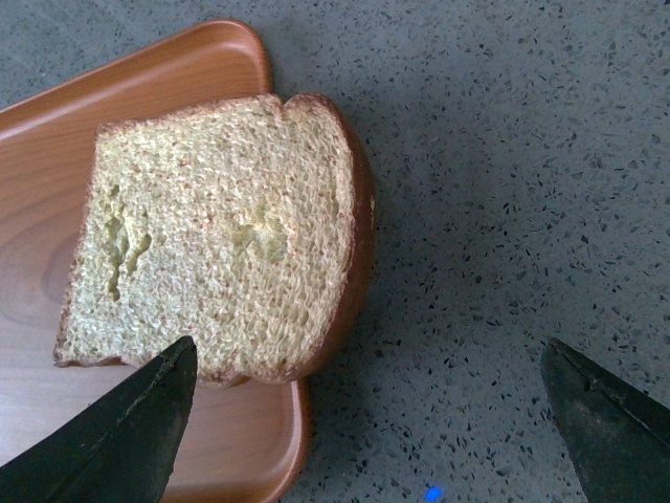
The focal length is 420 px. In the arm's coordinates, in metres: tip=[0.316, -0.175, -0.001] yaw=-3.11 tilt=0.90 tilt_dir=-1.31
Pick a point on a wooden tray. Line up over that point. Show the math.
Wooden tray: pixel (243, 450)
Where the gripper would land: (399, 370)
Error right in the image ≈ -0.062 m
Error up in the image ≈ -0.030 m
Image right, in the arm's axes = (cos(yaw), sin(yaw)) = (cos(-3.11), sin(-3.11)) = (-1.000, -0.032)
Image up, in the arm's axes = (-sin(yaw), cos(yaw)) = (0.032, -1.000)
Move = error right × image right + error up × image up = -0.062 × (-1.000, -0.032) + (-0.030) × (0.032, -1.000) = (0.061, 0.032) m
Goal = tip + move = (0.316, -0.175) + (0.061, 0.032) = (0.377, -0.143) m
Distance to move = √(0.061² + 0.032²) = 0.069 m
Lined up before moving (within 0.02 m)? 0.069 ≥ 0.02, so no
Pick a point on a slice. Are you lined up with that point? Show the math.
Slice: pixel (226, 233)
Where the gripper would land: (399, 370)
Error right in the image ≈ -0.054 m
Error up in the image ≈ 0.044 m
Image right, in the arm's axes = (cos(yaw), sin(yaw)) = (cos(-3.11), sin(-3.11)) = (-1.000, -0.032)
Image up, in the arm's axes = (-sin(yaw), cos(yaw)) = (0.032, -1.000)
Move = error right × image right + error up × image up = -0.054 × (-1.000, -0.032) + 0.044 × (0.032, -1.000) = (0.055, -0.042) m
Goal = tip + move = (0.316, -0.175) + (0.055, -0.042) = (0.371, -0.217) m
Distance to move = √(0.055² + (-0.042)²) = 0.069 m
Lined up (within 0.02 m)? 0.069 ≥ 0.02, so no
